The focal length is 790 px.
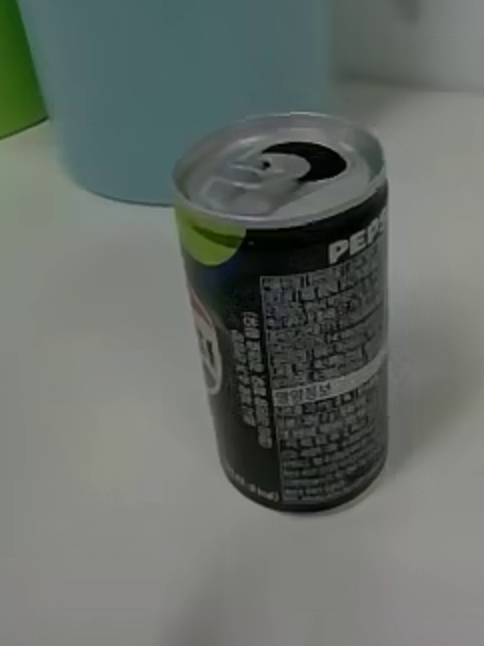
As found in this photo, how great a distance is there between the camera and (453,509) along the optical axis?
23.1cm

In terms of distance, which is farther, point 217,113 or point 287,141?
point 217,113

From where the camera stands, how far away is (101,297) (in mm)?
324

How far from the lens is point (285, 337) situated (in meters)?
0.189

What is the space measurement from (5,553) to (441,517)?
125mm

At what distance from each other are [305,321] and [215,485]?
0.080m

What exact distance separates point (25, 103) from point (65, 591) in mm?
308

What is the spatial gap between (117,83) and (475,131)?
0.622ft

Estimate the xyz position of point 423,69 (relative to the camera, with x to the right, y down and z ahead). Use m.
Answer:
(0.106, -0.148, 0.444)

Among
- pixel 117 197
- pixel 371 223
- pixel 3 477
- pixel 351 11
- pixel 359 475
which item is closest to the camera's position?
pixel 371 223

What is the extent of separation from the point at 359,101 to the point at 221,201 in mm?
291

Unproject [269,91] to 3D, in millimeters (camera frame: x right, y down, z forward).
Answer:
(12, -106, 349)

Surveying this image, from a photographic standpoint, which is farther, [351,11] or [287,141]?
[351,11]

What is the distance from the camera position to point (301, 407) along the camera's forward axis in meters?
0.204

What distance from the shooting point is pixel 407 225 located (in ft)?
1.123

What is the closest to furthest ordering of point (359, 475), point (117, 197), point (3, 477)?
point (359, 475) < point (3, 477) < point (117, 197)

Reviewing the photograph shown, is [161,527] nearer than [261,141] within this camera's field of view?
No

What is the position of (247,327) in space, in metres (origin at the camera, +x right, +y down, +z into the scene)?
(0.001, 0.000, 0.189)

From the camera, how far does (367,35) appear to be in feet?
1.465

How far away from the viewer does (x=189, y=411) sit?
270mm

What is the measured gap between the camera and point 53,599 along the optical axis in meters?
0.222

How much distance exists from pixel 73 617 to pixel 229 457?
0.058 m

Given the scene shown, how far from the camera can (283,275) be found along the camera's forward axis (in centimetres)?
17.7
